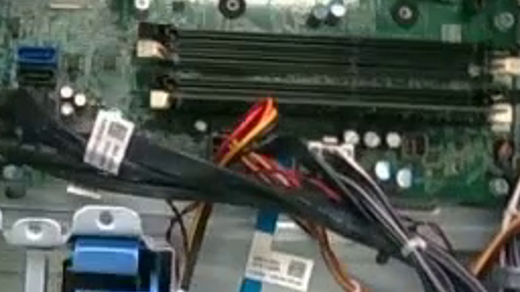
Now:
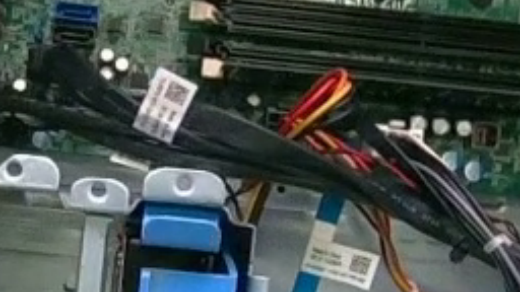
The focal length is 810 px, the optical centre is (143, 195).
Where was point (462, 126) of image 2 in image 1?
[391, 138]
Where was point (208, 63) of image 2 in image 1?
[155, 95]
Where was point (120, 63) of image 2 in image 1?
[79, 99]
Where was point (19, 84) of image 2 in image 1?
out of view
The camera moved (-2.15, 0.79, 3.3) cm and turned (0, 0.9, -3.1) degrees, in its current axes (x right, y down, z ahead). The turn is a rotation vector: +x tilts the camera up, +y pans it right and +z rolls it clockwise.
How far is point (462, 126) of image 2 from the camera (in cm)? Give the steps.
Same point in image 1: (391, 138)
Lens distortion: small
Without the rotation = (391, 138) rotated by (0, -0.9, 3.1) degrees = (380, 151)
Parallax in x = 380 - 462 = -82 px
Pixels from centre = 380 - 143 = 237 px
Depth = (focal length * move right - pixels from centre * move ahead) / parallax = (810 * (-2.15) - 237 * 3.3) / (-82) = (-1741.5 - 782.1) / (-82) = -2523.6 / (-82) = 30.8 cm
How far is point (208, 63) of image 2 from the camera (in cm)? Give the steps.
Same point in image 1: (155, 95)
Lens distortion: small
Without the rotation = (155, 95) rotated by (0, -0.9, 3.1) degrees = (148, 95)
Parallax in x = 148 - 208 = -60 px
Pixels from centre = 148 - 143 = 5 px
Depth = (focal length * move right - pixels from centre * move ahead) / parallax = (810 * (-2.15) - 5 * 3.3) / (-60) = (-1741.5 - 16.5) / (-60) = -1758 / (-60) = 29.3 cm
